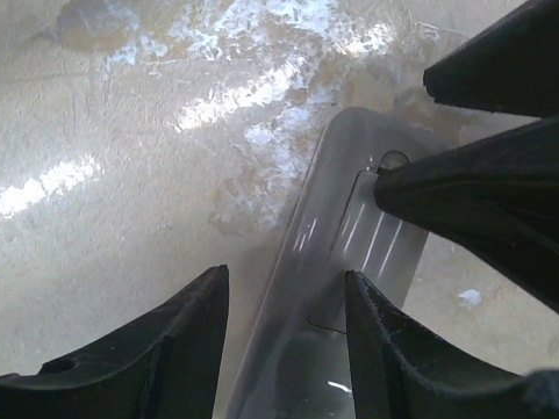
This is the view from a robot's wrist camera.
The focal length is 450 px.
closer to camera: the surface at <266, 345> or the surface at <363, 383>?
surface at <363, 383>
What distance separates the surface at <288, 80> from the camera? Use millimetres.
171
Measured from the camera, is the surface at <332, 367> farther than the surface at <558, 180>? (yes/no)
Yes.
